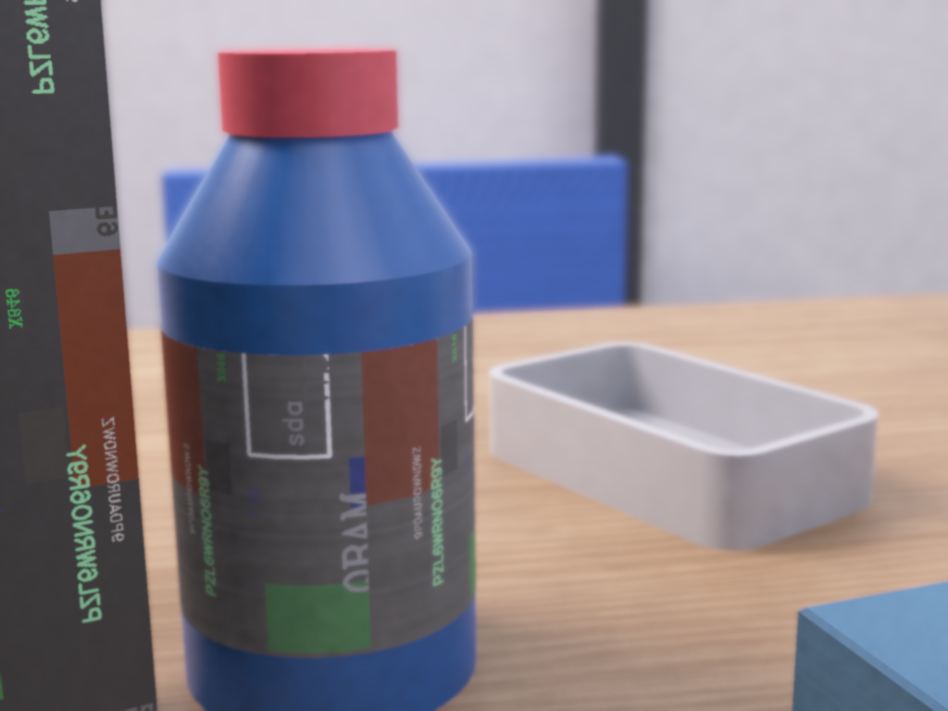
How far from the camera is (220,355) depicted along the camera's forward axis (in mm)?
205

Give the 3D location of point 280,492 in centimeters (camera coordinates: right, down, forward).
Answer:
(-3.1, 2.2, 20.8)

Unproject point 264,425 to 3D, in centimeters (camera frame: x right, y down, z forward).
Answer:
(-3.3, 1.1, 20.6)

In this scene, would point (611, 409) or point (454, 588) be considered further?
point (611, 409)

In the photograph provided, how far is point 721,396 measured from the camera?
359 mm

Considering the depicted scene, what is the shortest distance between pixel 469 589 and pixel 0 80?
4.88 inches

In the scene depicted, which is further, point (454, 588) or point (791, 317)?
point (791, 317)

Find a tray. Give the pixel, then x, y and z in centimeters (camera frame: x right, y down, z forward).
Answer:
(678, 467), at (4.7, 2.6, 29.9)

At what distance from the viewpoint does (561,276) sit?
1.990 metres

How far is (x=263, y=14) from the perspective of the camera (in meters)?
2.644

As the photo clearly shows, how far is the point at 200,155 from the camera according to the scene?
272.6 cm

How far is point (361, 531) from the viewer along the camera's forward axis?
0.211 metres

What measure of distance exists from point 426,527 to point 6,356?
8.3 centimetres

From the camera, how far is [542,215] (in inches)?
77.20

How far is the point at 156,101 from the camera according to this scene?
2702 millimetres

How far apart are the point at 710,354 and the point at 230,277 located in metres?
0.289

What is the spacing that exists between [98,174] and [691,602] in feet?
0.528

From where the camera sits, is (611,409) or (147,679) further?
(611,409)
